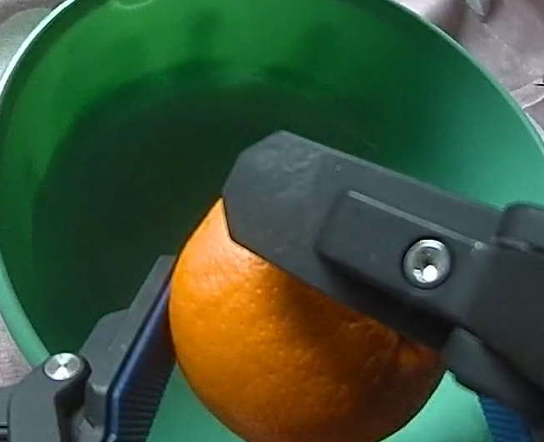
> Kindly provide the distance between point [161, 161] and point [343, 129]. Give it in meters.
about 0.089m
> Point [161, 161] or point [174, 335]: which one is nearer the camera?
point [174, 335]
> What's the camera's distance to point [345, 201]? Give it in meters.
about 0.060m
> Please tell me whether point [222, 222] or point [101, 73] is farther from the camera.
point [101, 73]
> How far is point [343, 129] from where the picture was taken? Give it in meters.
about 0.241m
> I'm checking: point [472, 98] further than 0.33m from the camera? (yes/no)
no
> What distance separates point [101, 73] from point [222, 222]? Give it in meters.
about 0.117m
